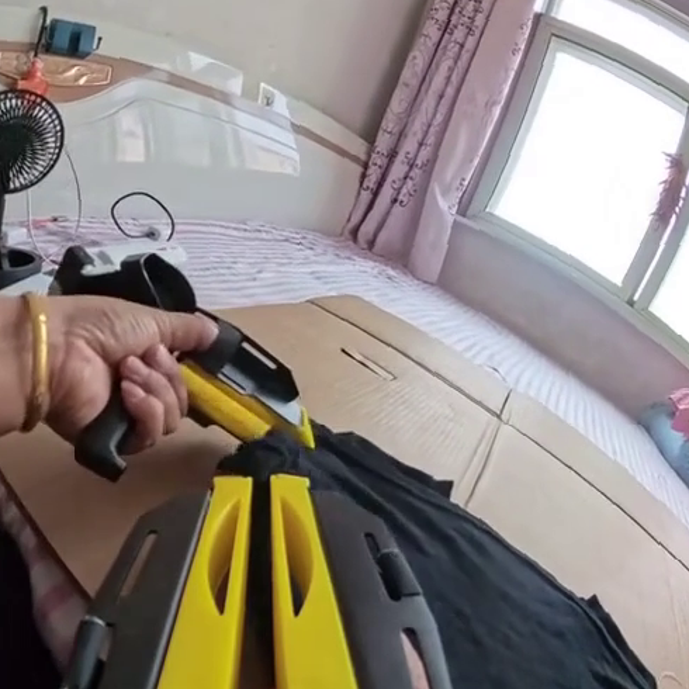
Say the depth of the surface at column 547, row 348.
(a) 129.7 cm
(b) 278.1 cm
(b)

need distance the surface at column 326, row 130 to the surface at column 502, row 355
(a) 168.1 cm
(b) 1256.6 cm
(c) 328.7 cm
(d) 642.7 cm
(a)

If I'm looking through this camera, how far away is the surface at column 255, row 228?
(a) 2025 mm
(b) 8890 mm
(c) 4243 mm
(a)

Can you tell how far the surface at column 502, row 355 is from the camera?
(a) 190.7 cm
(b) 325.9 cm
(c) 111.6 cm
(a)

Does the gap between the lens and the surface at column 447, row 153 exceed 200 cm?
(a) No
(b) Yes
(b)

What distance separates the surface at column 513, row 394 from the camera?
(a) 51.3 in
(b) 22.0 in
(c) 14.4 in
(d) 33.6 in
(a)

